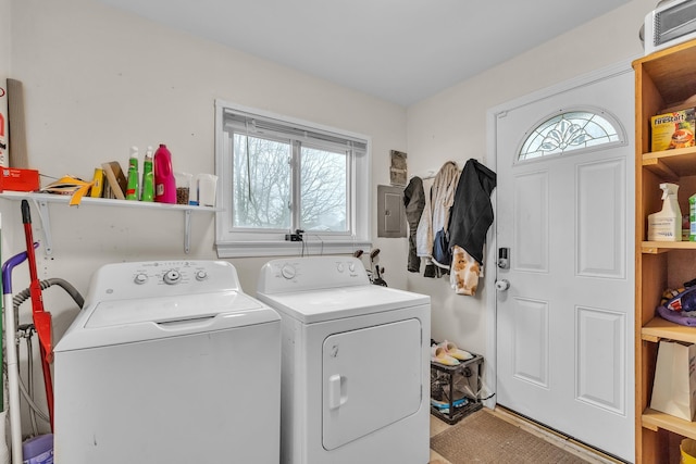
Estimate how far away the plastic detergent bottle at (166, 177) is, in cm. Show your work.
Edges: (164, 144), (165, 203)
Actual size ≈ 30.2 cm
Size in the image = √((165 - 164)² + (203 - 144)²) = 59 px
Focal length ≈ 330 px
Depth = focal length · actual size / size in the image = 330 · 30.2 / 59 = 168.9 cm
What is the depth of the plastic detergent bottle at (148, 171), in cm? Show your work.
Edges: (150, 147), (147, 202)
Actual size ≈ 27.2 cm
Size in the image = √((150 - 147)² + (202 - 147)²) = 55 px
Depth = focal length · actual size / size in the image = 330 · 27.2 / 55 = 163.2 cm
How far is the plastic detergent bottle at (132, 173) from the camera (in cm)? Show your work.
Edges: (132, 147), (132, 200)
Actual size ≈ 25.8 cm
Size in the image = 200 - 147 = 53 px
Depth = focal length · actual size / size in the image = 330 · 25.8 / 53 = 160.6 cm
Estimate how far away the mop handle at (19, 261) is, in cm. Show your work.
Edges: (34, 242), (4, 295)
Actual size ≈ 21.9 cm
Size in the image = √((34 - 4)² + (295 - 242)²) = 61 px
Depth = focal length · actual size / size in the image = 330 · 21.9 / 61 = 118.5 cm
